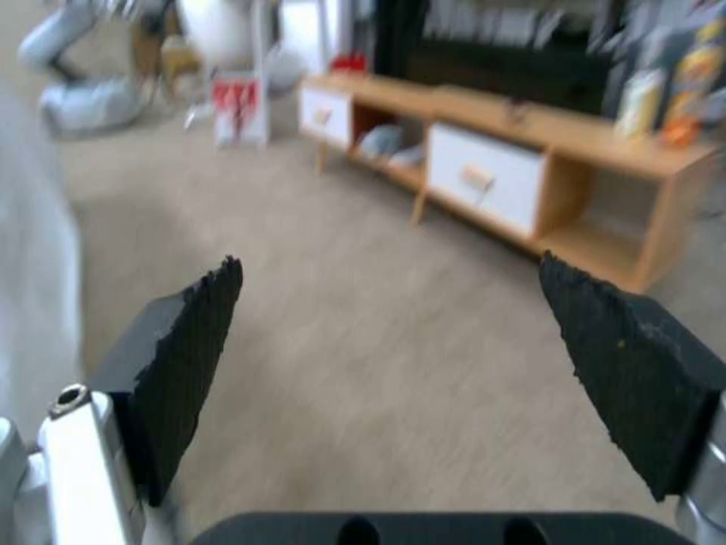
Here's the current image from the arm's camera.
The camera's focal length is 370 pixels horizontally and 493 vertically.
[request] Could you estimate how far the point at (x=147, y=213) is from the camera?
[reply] Around 1735 millimeters.
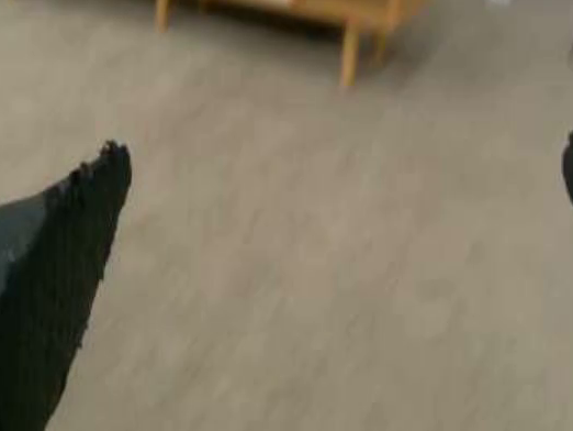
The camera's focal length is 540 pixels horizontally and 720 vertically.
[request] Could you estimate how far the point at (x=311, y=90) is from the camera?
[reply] Around 1401 millimeters.
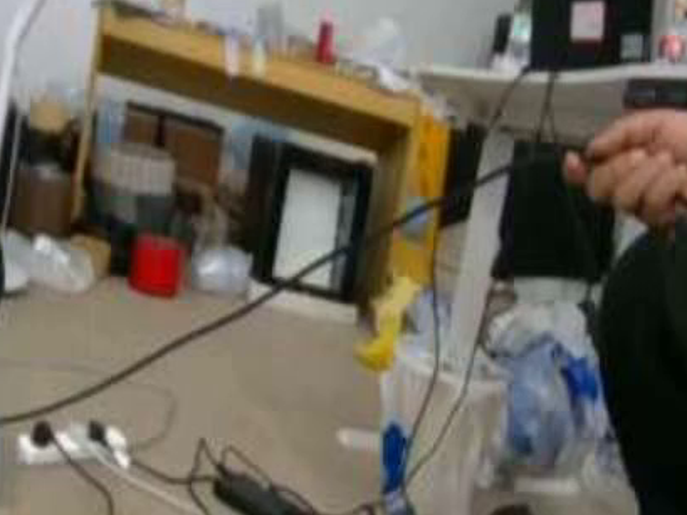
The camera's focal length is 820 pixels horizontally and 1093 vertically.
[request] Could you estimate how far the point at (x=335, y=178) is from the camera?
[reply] Around 3444 millimeters.
